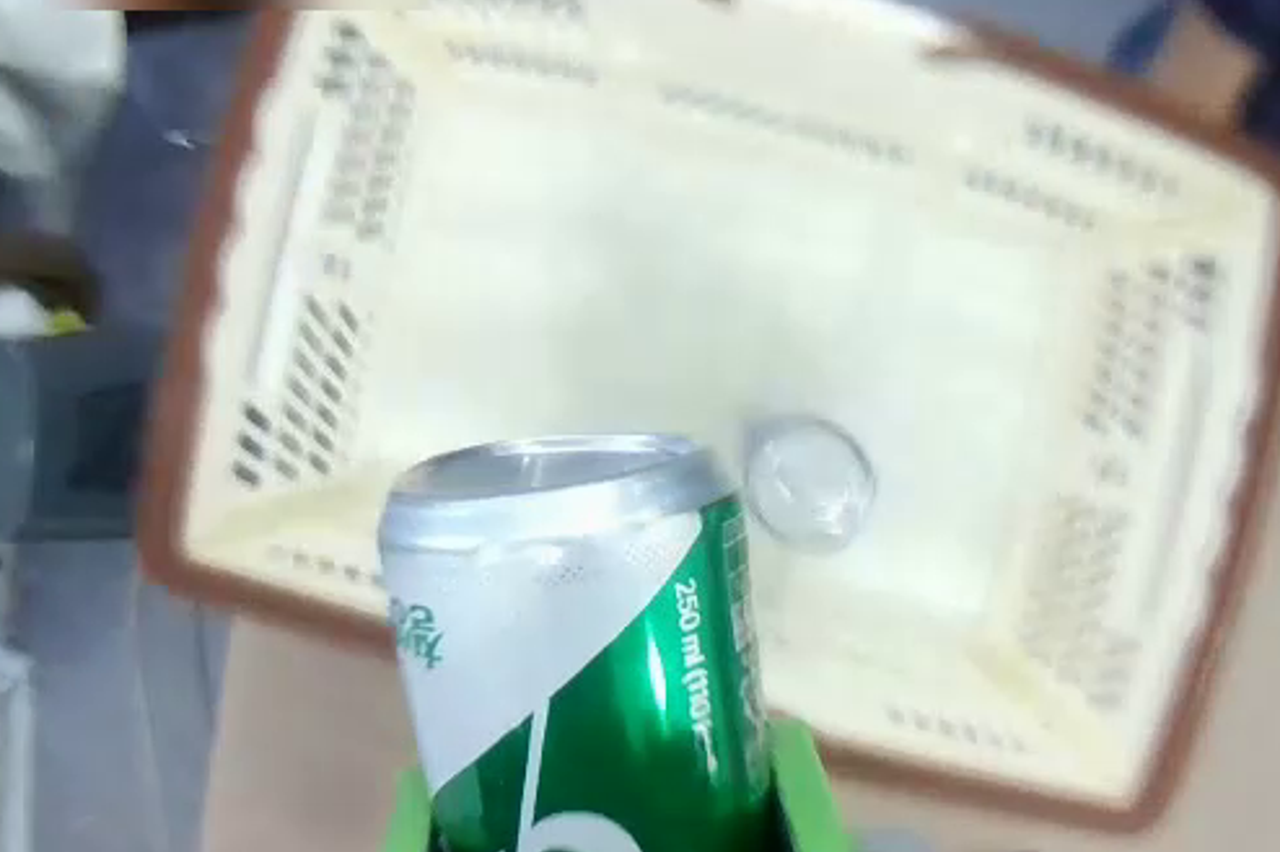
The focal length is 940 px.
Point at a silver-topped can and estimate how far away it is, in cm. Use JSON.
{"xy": [605, 775], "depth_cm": 11.5}
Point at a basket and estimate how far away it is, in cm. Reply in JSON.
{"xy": [975, 322], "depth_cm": 46.4}
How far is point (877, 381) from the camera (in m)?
0.48
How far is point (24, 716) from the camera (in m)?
1.40
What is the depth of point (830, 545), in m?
0.47
